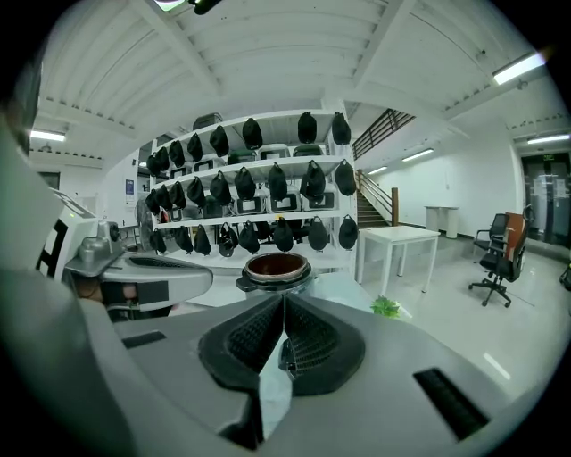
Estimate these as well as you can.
The estimated depth of pixel 202,298 from the camera is 1.301 m.
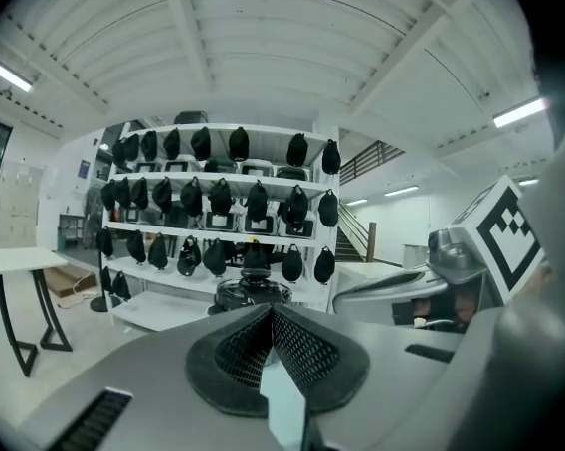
The estimated depth of pixel 365,101 from the camera is 1.429 m.
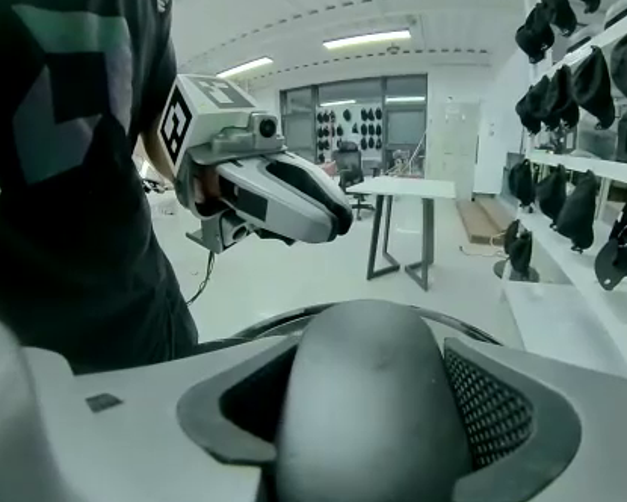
The estimated depth of pixel 386,89 from the camera is 3.785 m.
